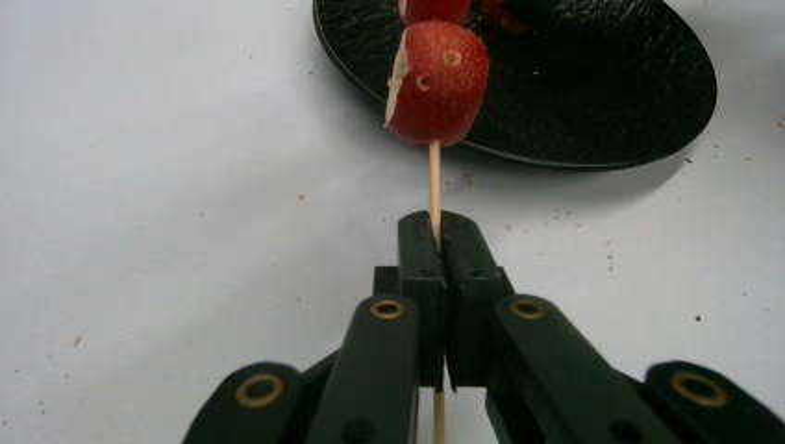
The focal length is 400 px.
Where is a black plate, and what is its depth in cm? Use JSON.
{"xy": [600, 98], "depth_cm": 19.9}
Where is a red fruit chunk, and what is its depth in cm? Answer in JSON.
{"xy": [437, 82], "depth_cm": 9.4}
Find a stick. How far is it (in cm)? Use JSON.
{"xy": [434, 150], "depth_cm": 10.8}
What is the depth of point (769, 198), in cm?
18.7
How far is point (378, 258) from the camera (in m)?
0.15
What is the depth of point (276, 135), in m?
0.17
